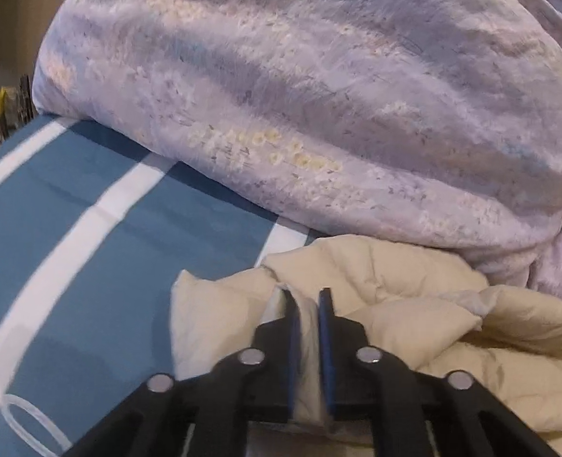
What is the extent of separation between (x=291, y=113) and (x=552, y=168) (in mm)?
228

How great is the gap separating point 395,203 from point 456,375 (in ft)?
0.554

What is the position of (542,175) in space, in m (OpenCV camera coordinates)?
(0.225, -0.046, 0.180)

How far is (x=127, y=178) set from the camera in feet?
0.718

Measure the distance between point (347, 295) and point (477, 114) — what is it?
0.541 ft

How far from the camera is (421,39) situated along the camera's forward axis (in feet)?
0.532

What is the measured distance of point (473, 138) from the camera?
183mm

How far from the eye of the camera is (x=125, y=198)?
20.7cm

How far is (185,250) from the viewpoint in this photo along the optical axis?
199 millimetres

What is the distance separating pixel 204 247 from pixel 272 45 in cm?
15.1

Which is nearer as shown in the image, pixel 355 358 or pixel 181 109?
pixel 355 358

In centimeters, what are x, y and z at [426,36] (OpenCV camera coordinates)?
(9.9, -13.6, 15.9)

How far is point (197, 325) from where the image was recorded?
0.127 metres

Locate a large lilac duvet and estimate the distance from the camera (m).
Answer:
[335,80], 0.187 m

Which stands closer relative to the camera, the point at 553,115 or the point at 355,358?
the point at 355,358

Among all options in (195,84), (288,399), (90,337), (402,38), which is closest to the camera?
(288,399)

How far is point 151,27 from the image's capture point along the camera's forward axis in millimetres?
175

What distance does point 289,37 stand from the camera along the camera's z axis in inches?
7.14
